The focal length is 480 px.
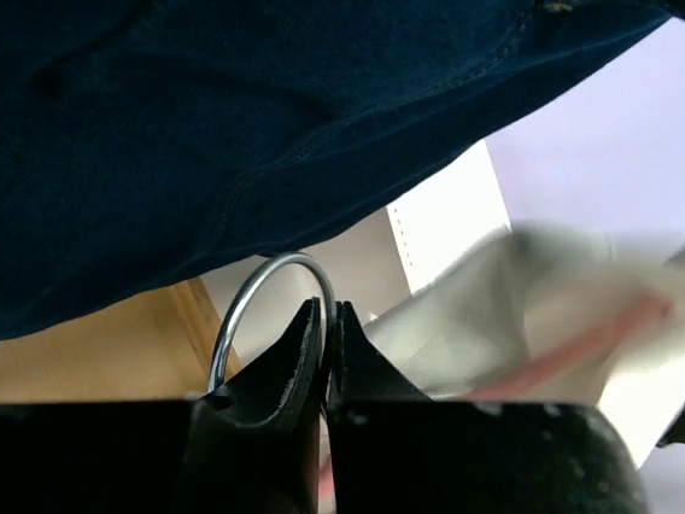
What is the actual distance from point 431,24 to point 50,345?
1.388 feet

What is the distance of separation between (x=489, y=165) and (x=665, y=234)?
250mm

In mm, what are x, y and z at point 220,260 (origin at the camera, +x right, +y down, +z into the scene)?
(-66, 2, 256)

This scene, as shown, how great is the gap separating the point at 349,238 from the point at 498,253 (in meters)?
0.378

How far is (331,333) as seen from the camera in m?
0.115

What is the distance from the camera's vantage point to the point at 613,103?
0.628 metres

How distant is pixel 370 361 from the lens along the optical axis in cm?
9.5

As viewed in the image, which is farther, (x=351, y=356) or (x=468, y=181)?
(x=468, y=181)

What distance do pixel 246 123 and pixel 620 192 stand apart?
0.669 meters

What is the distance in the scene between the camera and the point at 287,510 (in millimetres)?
67

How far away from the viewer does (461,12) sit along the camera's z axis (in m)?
0.096

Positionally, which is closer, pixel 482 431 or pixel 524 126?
pixel 482 431

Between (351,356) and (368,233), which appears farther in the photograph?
(368,233)

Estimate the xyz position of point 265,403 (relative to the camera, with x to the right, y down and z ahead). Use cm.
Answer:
(-1.2, 2.3, 7.3)

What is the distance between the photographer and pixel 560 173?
69.4cm

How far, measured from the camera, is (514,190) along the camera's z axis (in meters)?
0.746

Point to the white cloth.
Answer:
(532, 311)

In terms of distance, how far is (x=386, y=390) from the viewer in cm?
8.0
